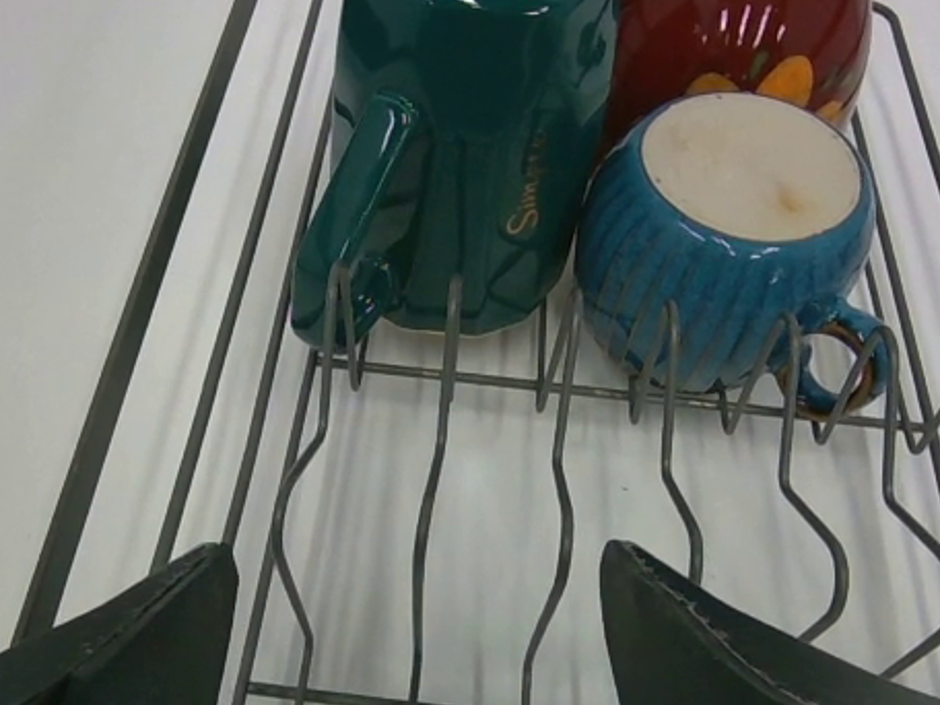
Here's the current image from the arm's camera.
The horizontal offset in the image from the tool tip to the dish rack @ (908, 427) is 0.18 m to the right.
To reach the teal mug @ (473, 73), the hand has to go right.
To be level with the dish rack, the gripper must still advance 0.12 m.
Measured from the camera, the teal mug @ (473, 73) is 0.20 m away.
